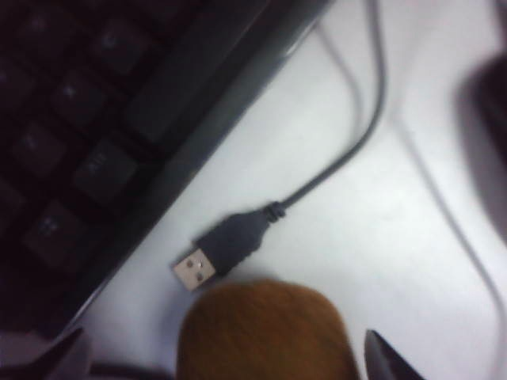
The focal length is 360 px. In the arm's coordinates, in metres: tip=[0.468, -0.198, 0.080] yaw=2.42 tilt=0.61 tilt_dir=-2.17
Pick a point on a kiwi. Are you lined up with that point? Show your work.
Kiwi: pixel (264, 333)
Spot straight below the gripper: (231, 323)
Error right in the image: about 0.010 m
Error up in the image: about -0.002 m
Image right, in the arm's axes = (cos(yaw), sin(yaw)) = (cos(2.42), sin(2.42)) = (-0.751, 0.661)
Image up, in the arm's axes = (-sin(yaw), cos(yaw)) = (-0.661, -0.751)
Move = error right * image right + error up * image up = 0.010 * (-0.751, 0.661) + (-0.002) * (-0.661, -0.751) = (-0.006, 0.008) m
New position = tip + move = (0.468, -0.198) + (-0.006, 0.008) = (0.462, -0.190) m
Distance to move = sqrt((-0.006)^2 + 0.008^2) = 0.010 m
Lined up (within 0.02 m)? 0.010 < 0.02, so yes
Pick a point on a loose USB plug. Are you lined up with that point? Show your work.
Loose USB plug: pixel (214, 252)
Spot straight below the gripper: (231, 323)
Error right in the image: about -0.011 m
Error up in the image: about 0.018 m
Image right, in the arm's axes = (cos(yaw), sin(yaw)) = (cos(2.42), sin(2.42)) = (-0.751, 0.661)
Image up, in the arm's axes = (-sin(yaw), cos(yaw)) = (-0.661, -0.751)
Move = error right * image right + error up * image up = -0.011 * (-0.751, 0.661) + 0.018 * (-0.661, -0.751) = (-0.004, -0.021) m
New position = tip + move = (0.468, -0.198) + (-0.004, -0.021) = (0.464, -0.219) m
Distance to move = sqrt((-0.004)^2 + (-0.021)^2) = 0.021 m
Lined up (within 0.02 m)? 0.021 >= 0.02, so no
